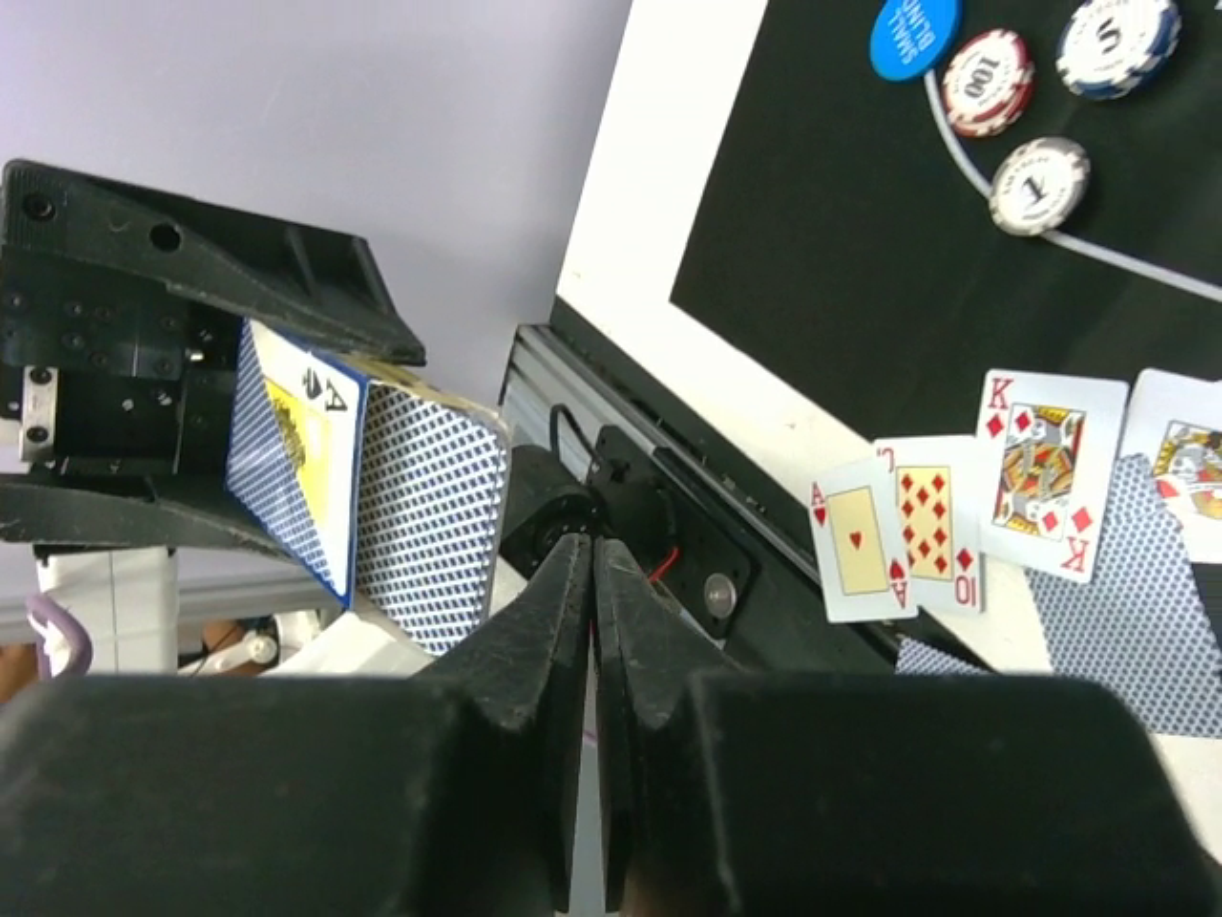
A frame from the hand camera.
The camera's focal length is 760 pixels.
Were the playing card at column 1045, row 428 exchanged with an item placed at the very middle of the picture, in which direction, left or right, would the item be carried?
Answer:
right
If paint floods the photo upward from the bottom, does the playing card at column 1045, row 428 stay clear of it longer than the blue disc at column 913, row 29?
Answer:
no
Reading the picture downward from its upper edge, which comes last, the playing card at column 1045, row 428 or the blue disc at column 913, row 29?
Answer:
the playing card
